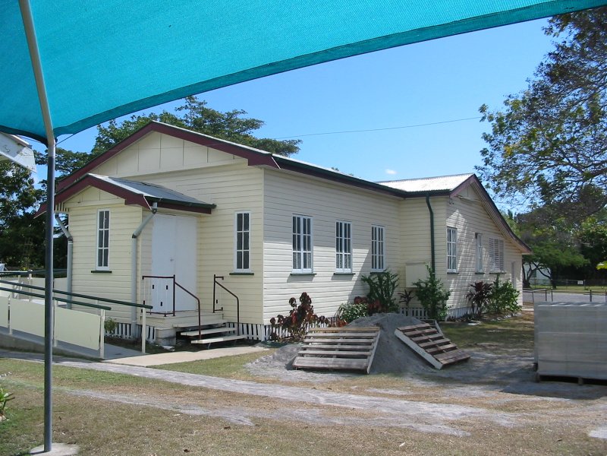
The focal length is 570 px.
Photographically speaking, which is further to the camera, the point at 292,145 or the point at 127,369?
the point at 292,145

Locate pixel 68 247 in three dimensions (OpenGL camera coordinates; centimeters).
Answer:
(-653, -54, -1575)

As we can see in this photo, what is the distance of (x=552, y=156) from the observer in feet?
57.6

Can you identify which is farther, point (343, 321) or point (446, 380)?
point (343, 321)

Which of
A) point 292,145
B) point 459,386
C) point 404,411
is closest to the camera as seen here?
point 404,411

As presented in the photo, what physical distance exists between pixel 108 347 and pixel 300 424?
8151 mm

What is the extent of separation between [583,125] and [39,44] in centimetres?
1635

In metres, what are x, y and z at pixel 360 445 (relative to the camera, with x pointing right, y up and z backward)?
(0.57, -2.16, -5.62)

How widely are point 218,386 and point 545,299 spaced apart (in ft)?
94.3

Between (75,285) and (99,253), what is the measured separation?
127 cm

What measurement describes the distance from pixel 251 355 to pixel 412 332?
145 inches

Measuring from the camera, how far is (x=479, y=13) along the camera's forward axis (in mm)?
2932

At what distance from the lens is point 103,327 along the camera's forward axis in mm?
11805

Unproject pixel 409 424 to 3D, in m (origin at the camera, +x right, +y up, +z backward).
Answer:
(1.25, -2.31, -6.67)

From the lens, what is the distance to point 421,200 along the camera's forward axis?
2131 cm

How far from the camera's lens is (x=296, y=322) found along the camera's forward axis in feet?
48.4

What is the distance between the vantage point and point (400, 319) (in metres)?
13.4

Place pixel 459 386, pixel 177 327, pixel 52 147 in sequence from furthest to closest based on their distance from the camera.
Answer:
pixel 177 327 → pixel 459 386 → pixel 52 147

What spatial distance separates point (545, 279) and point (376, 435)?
2882 inches

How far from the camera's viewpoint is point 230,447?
546 cm

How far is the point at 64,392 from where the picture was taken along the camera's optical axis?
316 inches

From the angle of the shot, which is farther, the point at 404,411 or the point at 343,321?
the point at 343,321

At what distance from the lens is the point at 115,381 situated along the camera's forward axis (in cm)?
935
